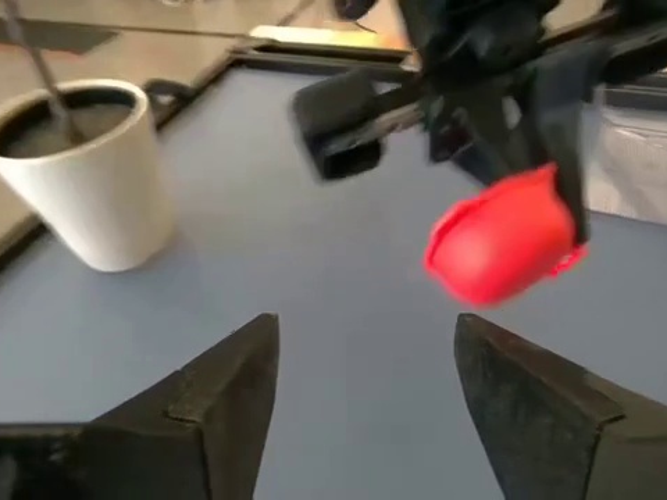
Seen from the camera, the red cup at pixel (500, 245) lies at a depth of 17.5cm.
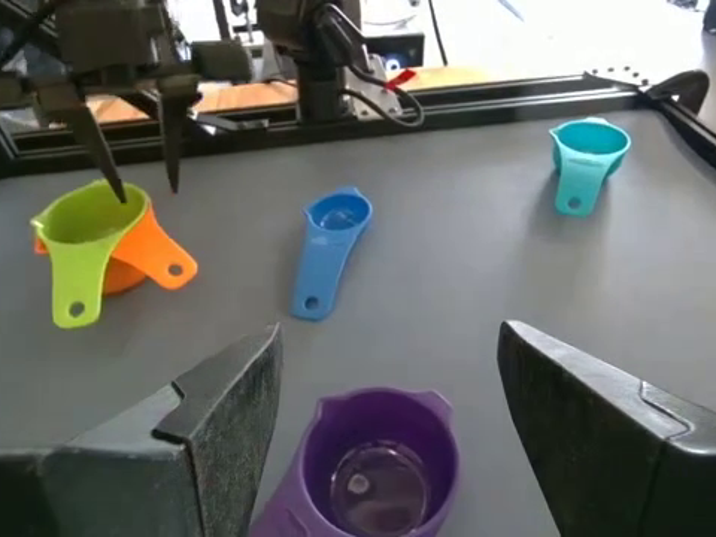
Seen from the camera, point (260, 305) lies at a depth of 36.3cm.
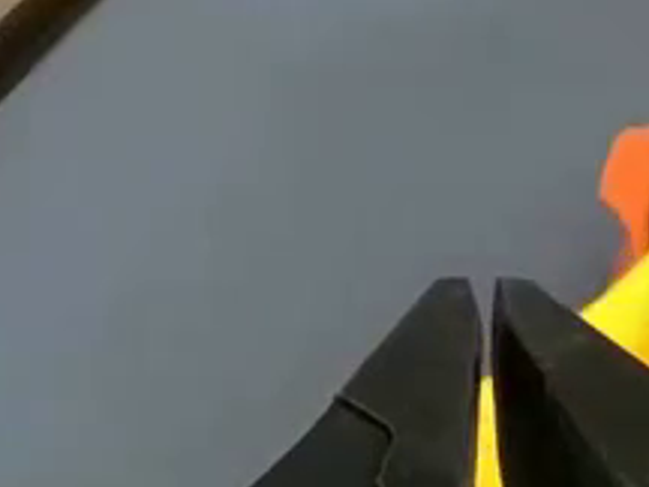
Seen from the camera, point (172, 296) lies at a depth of 22.0cm.
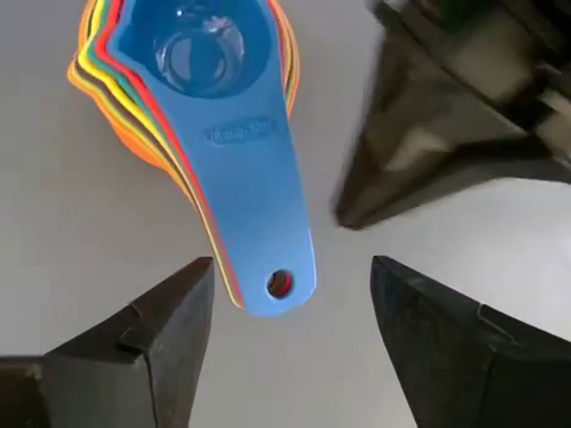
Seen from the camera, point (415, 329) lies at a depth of 8.4cm.
